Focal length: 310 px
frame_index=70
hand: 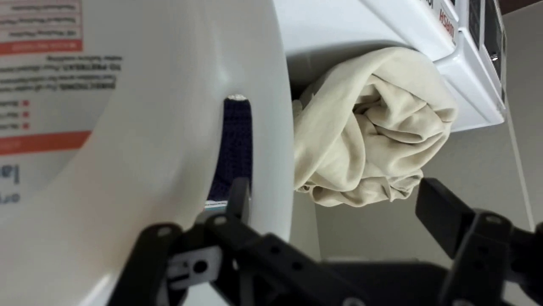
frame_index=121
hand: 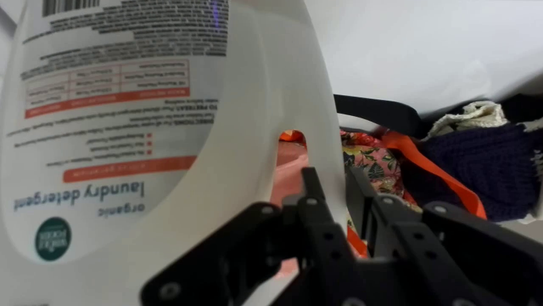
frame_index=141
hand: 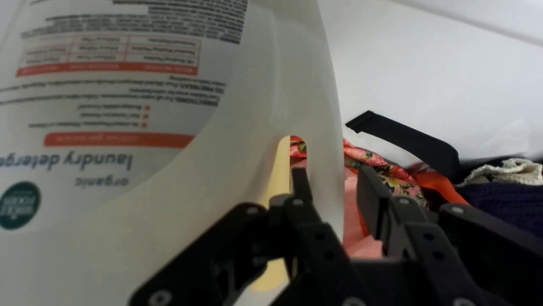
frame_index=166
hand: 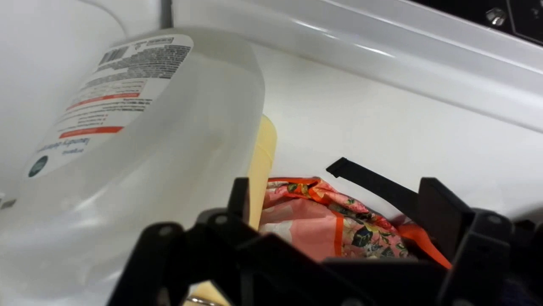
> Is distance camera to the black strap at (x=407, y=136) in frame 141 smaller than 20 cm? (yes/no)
no
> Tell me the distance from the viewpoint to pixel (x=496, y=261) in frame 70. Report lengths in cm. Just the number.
8.7
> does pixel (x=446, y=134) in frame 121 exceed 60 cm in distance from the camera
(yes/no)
no
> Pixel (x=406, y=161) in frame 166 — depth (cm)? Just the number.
40.6
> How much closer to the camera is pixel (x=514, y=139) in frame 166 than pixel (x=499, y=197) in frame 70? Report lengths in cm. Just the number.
61.7
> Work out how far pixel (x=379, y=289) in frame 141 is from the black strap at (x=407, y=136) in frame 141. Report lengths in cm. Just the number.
34.2
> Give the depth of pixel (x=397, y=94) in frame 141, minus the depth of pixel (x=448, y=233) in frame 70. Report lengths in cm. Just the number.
19.0
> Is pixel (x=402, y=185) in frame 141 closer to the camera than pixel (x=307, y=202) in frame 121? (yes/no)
no
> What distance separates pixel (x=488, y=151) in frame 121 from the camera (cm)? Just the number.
39.3
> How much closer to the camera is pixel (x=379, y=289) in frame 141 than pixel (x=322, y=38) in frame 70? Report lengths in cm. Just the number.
23.5
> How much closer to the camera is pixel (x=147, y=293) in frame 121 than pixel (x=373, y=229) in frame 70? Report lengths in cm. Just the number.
97.9
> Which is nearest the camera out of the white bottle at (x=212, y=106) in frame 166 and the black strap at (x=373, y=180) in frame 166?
white bottle
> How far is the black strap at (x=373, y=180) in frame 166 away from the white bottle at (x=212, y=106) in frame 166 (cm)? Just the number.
29.3
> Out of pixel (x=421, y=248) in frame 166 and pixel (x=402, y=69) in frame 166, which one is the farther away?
pixel (x=421, y=248) in frame 166
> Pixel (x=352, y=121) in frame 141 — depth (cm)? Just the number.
36.9
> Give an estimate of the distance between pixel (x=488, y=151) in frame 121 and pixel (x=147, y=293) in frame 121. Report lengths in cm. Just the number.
43.7
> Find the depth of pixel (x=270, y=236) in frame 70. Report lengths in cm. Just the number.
9.9
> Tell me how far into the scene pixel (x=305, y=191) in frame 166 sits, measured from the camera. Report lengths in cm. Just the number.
48.0
